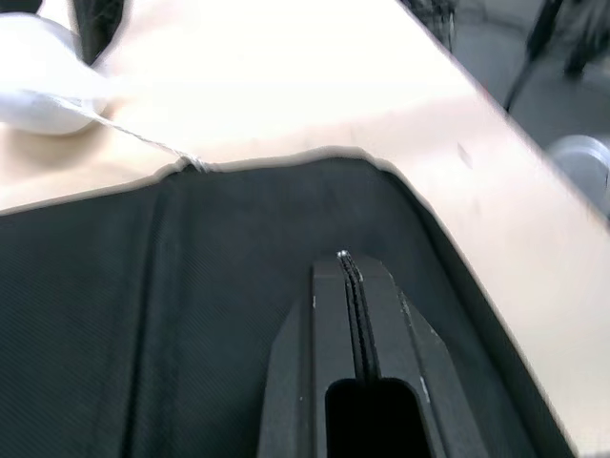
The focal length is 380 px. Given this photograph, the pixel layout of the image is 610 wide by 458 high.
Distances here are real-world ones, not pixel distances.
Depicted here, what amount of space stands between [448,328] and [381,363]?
0.173 ft

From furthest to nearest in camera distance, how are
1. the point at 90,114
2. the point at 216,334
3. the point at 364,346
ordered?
the point at 90,114 → the point at 216,334 → the point at 364,346

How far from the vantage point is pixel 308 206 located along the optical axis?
12.3 centimetres

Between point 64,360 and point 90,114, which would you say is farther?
point 90,114

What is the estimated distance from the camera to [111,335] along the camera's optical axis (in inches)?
3.55

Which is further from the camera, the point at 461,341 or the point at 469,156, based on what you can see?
the point at 469,156

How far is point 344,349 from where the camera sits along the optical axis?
0.063 metres

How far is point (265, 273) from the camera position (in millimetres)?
104

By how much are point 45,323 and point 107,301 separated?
0.051ft

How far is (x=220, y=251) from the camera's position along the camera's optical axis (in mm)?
109

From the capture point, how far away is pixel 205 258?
10.7 centimetres

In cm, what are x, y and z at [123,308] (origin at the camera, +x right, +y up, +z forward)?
(-4.6, -2.0, 9.5)

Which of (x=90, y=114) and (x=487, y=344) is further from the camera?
(x=90, y=114)

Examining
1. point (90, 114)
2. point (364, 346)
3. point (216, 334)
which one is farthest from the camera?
point (90, 114)

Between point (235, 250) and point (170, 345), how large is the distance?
0.107ft

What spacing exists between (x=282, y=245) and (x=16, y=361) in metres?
0.071

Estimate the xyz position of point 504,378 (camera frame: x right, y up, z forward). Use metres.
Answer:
(0.054, -0.040, 0.099)

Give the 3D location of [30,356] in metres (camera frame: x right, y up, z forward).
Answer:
(-0.065, -0.030, 0.089)

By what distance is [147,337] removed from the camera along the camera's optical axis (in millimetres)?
89

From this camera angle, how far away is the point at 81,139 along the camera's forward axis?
20.5cm

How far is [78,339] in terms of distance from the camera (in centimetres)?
9.0

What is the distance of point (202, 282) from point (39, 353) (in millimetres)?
41

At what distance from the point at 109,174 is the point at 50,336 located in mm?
116
